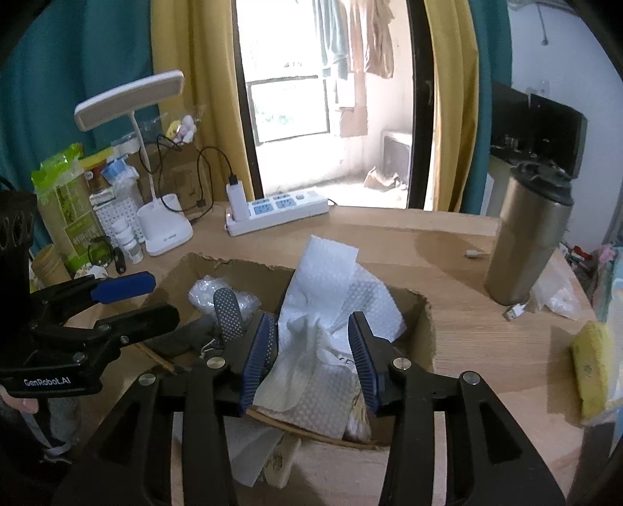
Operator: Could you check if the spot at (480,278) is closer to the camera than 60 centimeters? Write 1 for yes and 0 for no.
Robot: 1
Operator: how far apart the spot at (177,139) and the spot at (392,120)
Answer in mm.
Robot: 2304 millimeters
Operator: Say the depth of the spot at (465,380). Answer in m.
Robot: 0.062 meters
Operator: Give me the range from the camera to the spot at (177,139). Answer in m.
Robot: 0.399 meters
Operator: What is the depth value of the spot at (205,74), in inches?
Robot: 16.3 inches
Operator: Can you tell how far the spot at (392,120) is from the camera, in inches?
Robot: 81.2 inches
